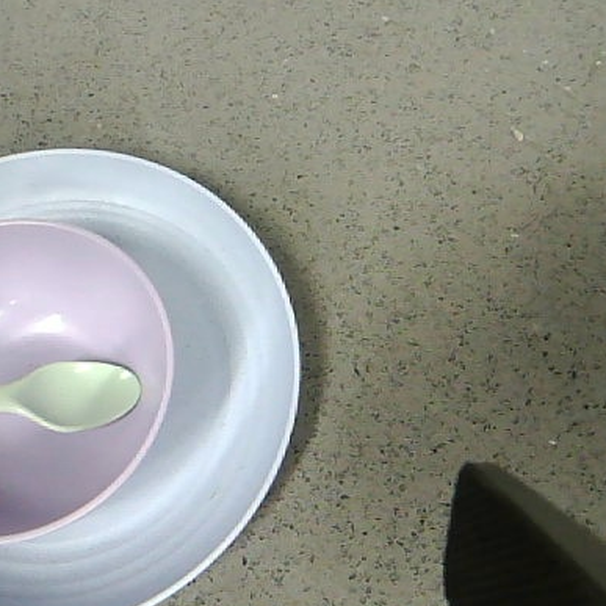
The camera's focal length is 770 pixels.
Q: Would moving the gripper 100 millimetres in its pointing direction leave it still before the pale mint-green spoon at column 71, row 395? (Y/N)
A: Y
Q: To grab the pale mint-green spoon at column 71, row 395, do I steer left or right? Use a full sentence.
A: To reach the pale mint-green spoon at column 71, row 395, the hand has to go left.
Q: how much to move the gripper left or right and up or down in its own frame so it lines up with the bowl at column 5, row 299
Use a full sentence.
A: The in-plane displacement from the gripper axis to the bowl at column 5, row 299 amounts to 9.8 centimetres left and 4.8 centimetres down.
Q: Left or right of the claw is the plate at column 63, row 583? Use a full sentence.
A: To line up with the plate at column 63, row 583, the gripper must shift left.
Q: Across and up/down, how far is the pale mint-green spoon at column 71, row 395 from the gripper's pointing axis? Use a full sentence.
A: Aligning the claw with the pale mint-green spoon at column 71, row 395 in the tool frame takes 6.4 centimetres left and 8.2 centimetres down.
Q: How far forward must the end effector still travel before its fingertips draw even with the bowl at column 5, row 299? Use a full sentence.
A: The forward distance from the fingertips along the tool axis to the bowl at column 5, row 299 is 24.0 centimetres.
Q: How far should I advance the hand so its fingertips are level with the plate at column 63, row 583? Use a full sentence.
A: Along where the gripper points, the separation between its tips and the plate at column 63, row 583 is 15.0 centimetres.
